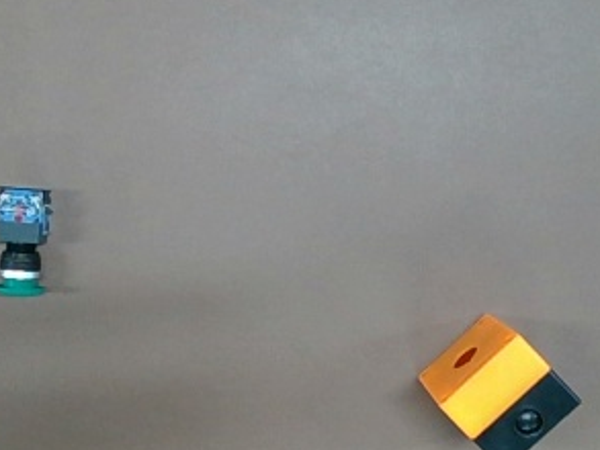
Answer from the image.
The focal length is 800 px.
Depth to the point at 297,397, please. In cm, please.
The point at 297,397 sits about 60 cm away.
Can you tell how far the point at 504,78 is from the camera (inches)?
The camera is 23 in from the point at 504,78.
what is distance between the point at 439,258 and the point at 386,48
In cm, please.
roughly 16 cm
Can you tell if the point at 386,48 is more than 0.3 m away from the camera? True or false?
true
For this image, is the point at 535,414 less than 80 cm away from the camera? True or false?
true
